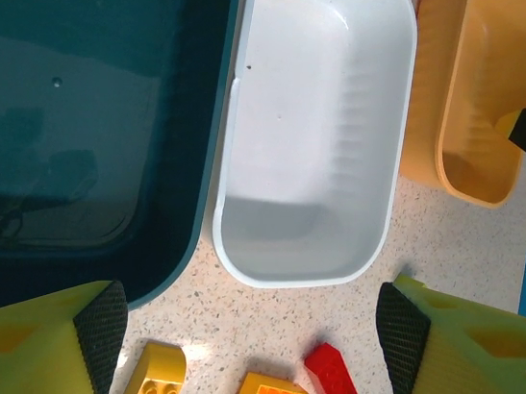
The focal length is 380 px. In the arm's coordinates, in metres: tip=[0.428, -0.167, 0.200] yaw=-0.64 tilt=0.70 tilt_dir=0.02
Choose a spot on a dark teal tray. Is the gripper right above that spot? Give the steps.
Dark teal tray: pixel (85, 43)
Where the gripper would land: (99, 200)
Error right in the image ≈ -0.006 m
Error up in the image ≈ 0.102 m
Image right, in the arm's axes = (cos(yaw), sin(yaw)) = (cos(-0.64), sin(-0.64)) = (0.802, -0.597)
Image up, in the arm's axes = (-sin(yaw), cos(yaw)) = (0.597, 0.802)
Move = error right × image right + error up × image up = -0.006 × (0.802, -0.597) + 0.102 × (0.597, 0.802) = (0.056, 0.085) m
Target = tip + move = (0.428, -0.167) + (0.056, 0.085) = (0.484, -0.082) m
Distance to move = √(0.056² + 0.085²) = 0.102 m
Lined up (within 0.02 m)? 0.102 ≥ 0.02, so no
